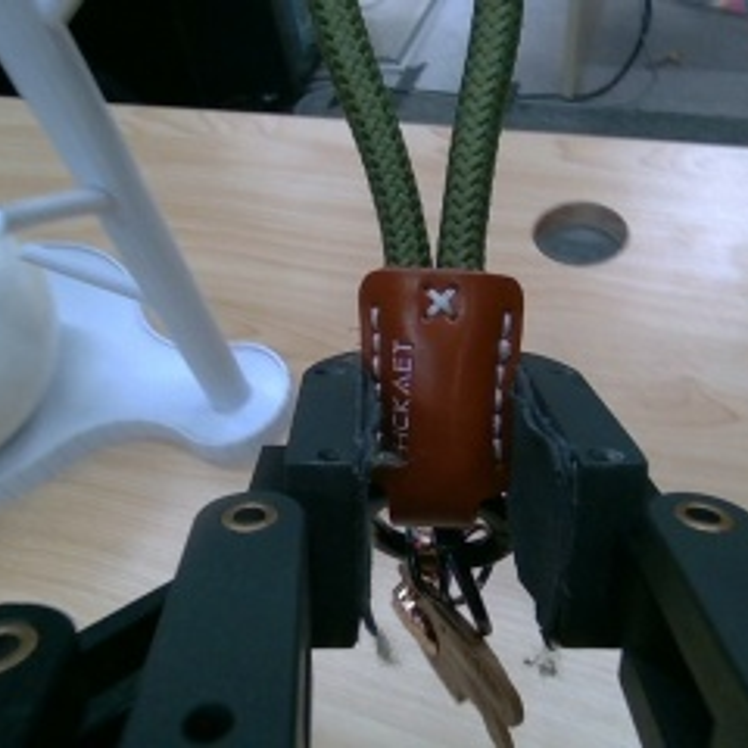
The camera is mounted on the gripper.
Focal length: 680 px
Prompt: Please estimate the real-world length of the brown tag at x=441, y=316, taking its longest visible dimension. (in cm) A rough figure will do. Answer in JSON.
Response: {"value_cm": 3}

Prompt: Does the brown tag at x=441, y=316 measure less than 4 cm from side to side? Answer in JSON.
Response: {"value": true}

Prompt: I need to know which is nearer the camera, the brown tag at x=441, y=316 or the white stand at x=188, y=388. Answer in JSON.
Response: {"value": "brown tag"}

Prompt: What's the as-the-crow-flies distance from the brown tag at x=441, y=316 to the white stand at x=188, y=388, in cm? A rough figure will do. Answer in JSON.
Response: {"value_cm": 26}

